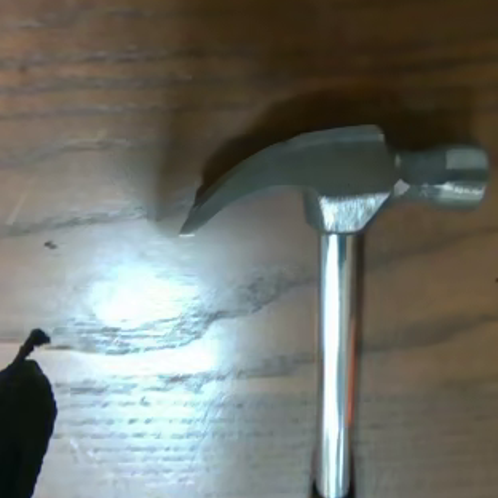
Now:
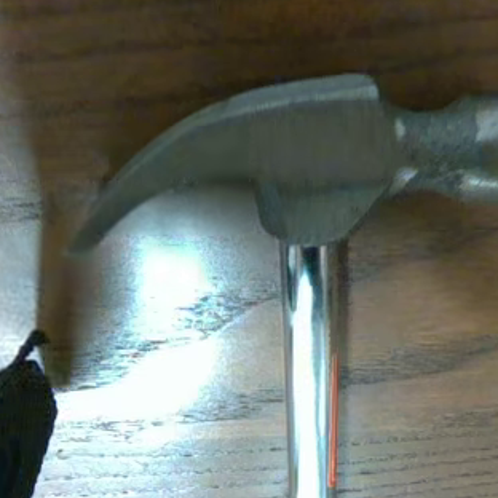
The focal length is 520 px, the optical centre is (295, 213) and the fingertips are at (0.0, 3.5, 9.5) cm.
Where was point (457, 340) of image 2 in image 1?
[442, 318]
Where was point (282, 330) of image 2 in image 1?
[316, 306]
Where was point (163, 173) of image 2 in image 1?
[243, 187]
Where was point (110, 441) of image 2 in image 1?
[182, 392]
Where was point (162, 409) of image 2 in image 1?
[223, 366]
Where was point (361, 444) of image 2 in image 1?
[371, 403]
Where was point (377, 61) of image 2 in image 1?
[389, 114]
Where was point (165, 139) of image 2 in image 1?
[245, 165]
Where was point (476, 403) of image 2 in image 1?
[458, 371]
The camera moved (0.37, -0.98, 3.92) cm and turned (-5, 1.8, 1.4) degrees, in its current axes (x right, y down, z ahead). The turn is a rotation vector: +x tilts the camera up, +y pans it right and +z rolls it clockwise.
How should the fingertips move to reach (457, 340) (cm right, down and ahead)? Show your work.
Same point in image 1: (442, 318)
Lens distortion: small
Without the rotation = (442, 318) rotated by (5, -1.8, -1.4) degrees = (425, 267)
Shift in y = 267 - 340 = -73 px
Pixels from centre = 267 - 213 = 54 px
Depth = (focal length × move down - pixels from centre × move ahead) / shift = (520 × (-0.98) - 54 × 3.92) / (-73) = (-509.6 - 211.68) / (-73) = -721.28 / (-73) = 9.9 cm
Right of the camera = (x - centre x) × depth / focal length = (457 - 295) × 9.9 / 520 = 3.1 cm
Down from the camera = (y - centre y) × depth / focal length = (340 - 213) × 9.9 / 520 = 2.4 cm
Offset = (right, down, depth) - fingertips = (3.1, 2.4, 9.9) - (0.0, 3.5, 9.5) = (3.1, -1.1, 0.4) cm
Between the fingers? maybe
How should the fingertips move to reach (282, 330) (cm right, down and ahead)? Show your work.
Same point in image 1: (316, 306)
Lens distortion: small
Without the rotation = (316, 306) rotated by (5, -1.8, -1.4) degrees = (301, 259)
Shift in y = 259 - 330 = -71 px
Pixels from centre = 259 - 213 = 46 px
Depth = (focal length × move down - pixels from centre × move ahead) / shift = (520 × (-0.98) - 46 × 3.92) / (-71) = (-509.6 - 180.32) / (-71) = -689.92 / (-71) = 9.7 cm
Right of the camera = (x - centre x) × depth / focal length = (282 - 295) × 9.7 / 520 = -0.2 cm
Down from the camera = (y - centre y) × depth / focal length = (330 - 213) × 9.7 / 520 = 2.2 cm
Offset = (right, down, depth) - fingertips = (-0.2, 2.2, 9.7) - (0.0, 3.5, 9.5) = (-0.2, -1.3, 0.2) cm
Between the fingers? maybe
